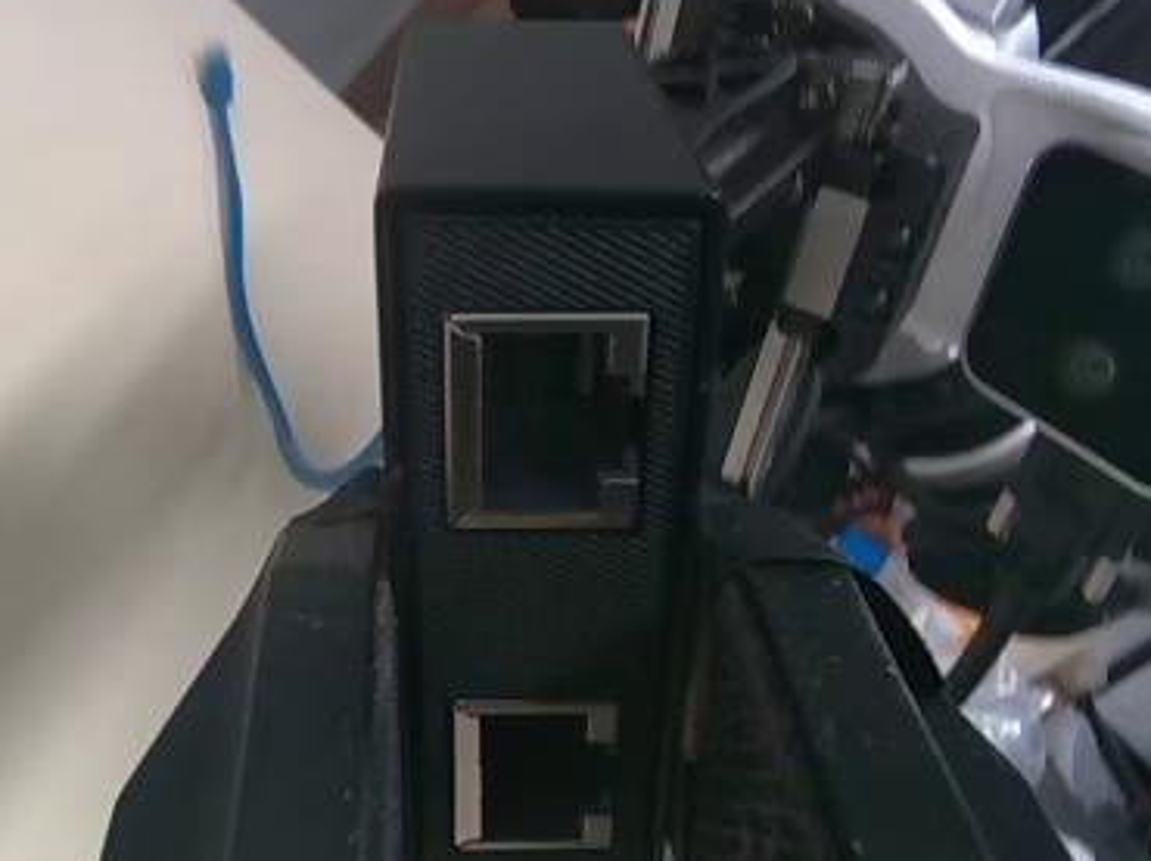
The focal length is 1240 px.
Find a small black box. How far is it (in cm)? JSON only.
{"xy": [542, 212], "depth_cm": 7.7}
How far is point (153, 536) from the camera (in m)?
0.289
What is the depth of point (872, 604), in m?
0.075
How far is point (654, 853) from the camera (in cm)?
9.0
